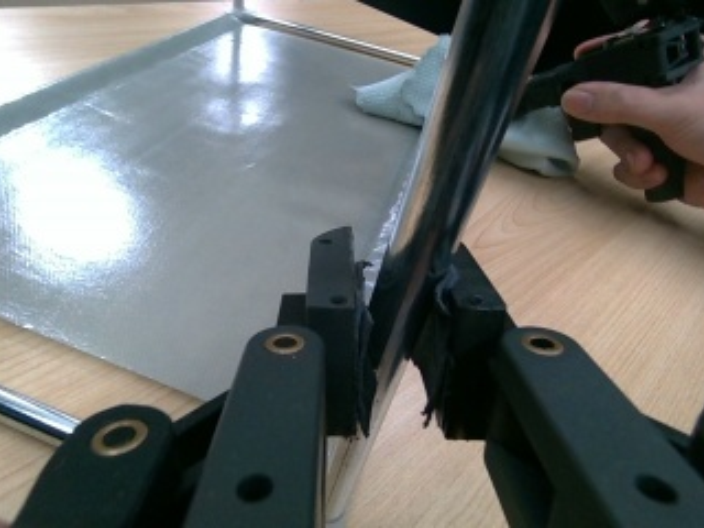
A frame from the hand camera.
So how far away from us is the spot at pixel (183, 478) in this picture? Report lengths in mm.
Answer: The depth is 63 mm.
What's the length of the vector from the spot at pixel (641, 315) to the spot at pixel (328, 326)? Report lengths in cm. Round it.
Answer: It comes to 24 cm.
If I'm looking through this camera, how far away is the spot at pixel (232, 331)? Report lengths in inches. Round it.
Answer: That's 8 in.
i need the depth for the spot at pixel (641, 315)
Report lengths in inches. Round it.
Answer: Its depth is about 10 in.
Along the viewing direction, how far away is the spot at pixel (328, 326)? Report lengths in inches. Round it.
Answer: Maybe 3 in.
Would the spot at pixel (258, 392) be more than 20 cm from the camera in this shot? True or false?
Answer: false
